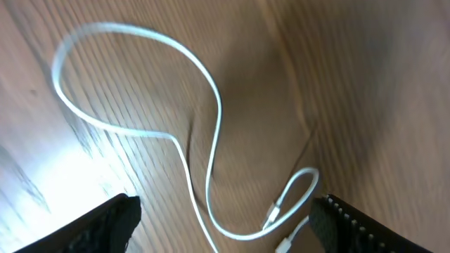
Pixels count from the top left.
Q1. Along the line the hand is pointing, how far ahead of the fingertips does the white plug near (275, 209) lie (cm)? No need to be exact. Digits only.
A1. 10

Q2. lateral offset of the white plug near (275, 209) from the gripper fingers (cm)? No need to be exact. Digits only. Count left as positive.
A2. -5

